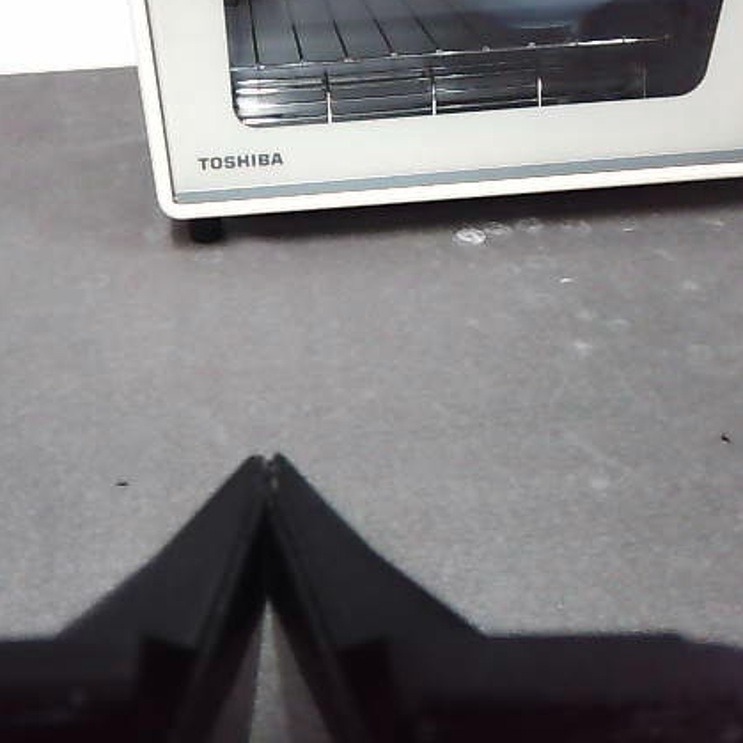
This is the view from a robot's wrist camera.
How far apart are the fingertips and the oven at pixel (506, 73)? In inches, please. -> Around 12.4 inches to the oven at pixel (506, 73).
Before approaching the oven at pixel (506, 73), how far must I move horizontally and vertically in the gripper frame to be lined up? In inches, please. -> You'd move 4.4 inches to the right and 1.8 inches up.
